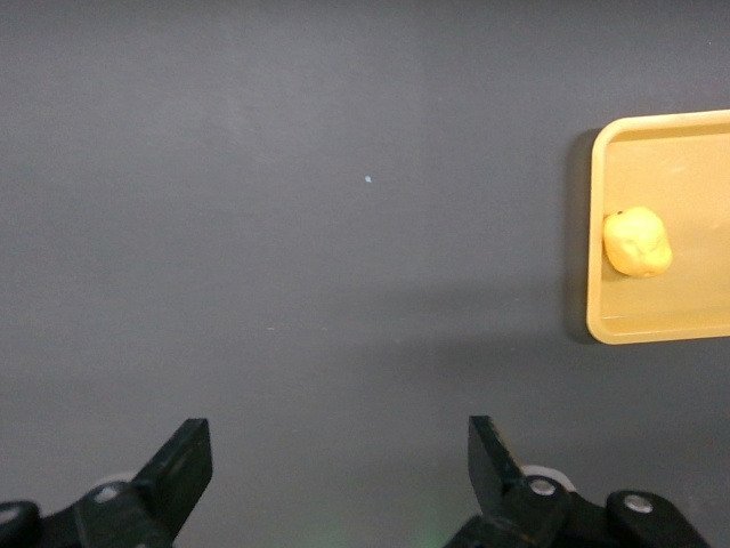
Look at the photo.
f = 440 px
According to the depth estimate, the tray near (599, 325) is 538mm from the camera.
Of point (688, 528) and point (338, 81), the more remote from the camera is point (338, 81).
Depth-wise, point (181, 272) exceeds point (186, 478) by 411mm.
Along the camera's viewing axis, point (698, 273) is 543mm out.
